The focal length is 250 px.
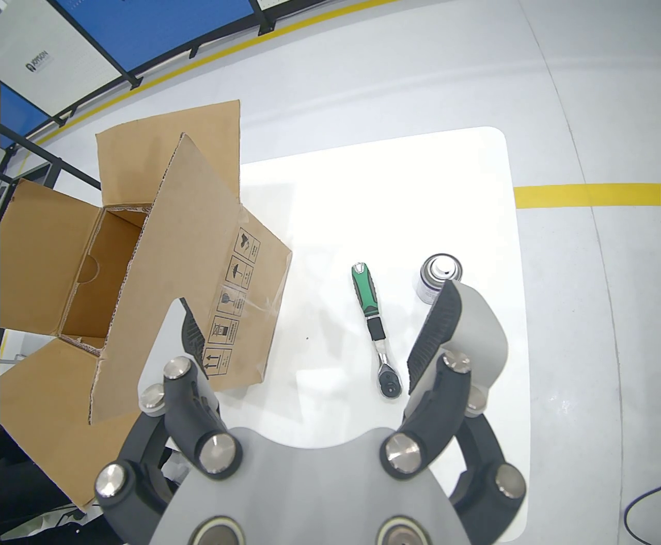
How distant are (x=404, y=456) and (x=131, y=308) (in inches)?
8.21

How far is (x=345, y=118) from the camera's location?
1.313 metres

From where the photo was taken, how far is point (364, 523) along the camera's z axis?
49 millimetres

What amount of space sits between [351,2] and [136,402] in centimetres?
251.3

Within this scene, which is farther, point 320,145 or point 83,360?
point 320,145

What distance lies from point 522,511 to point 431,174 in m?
0.467

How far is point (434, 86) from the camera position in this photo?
47.50 inches

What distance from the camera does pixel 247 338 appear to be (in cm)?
35.2

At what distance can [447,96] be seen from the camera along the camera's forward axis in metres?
1.163

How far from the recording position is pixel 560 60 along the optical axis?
40.66 inches

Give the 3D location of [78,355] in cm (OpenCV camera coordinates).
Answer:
(-34.1, 11.5, 33.1)

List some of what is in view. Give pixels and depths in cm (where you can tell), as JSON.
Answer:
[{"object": "ratchet wrench", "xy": [373, 321], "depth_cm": 36.4}, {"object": "spray can", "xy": [439, 278]}]

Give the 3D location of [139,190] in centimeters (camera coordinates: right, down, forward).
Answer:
(-28.4, -12.6, 37.2)

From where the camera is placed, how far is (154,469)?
0.070 metres

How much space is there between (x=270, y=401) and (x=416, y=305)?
10.72 inches

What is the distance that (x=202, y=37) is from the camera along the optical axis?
1930 millimetres

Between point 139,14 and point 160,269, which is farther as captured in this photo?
point 139,14
